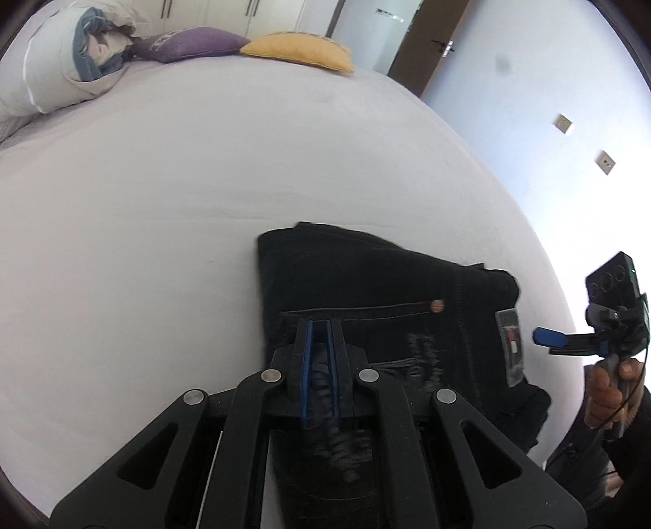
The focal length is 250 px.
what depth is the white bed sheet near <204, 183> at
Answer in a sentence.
The camera is 234 millimetres from the white bed sheet near <204, 183>.
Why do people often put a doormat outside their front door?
To wipe dirt off shoes
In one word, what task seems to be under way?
Folding
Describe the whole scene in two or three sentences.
A dark gripper reaches over a bed covered with a white sheet, where a pair of black jeans lies bunched into a compact shape. Purple and yellow cushions and a bundle of bedding are at the far end, with pale cabinets and a brown door behind. On the right, a person's hand holds another device with a blue tip.
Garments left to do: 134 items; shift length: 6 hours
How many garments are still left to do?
There are 134 garments left to do.
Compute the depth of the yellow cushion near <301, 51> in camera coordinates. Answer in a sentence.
It's about 692 millimetres away.
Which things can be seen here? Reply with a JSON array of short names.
["black jeans", "white bed sheet", "purple cushion", "yellow cushion", "bundled bedding", "cabinets", "brown door", "wall switches or sockets", "gripper", "hand holding a device"]
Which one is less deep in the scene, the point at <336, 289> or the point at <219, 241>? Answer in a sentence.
The closer one is the point at <336, 289>.
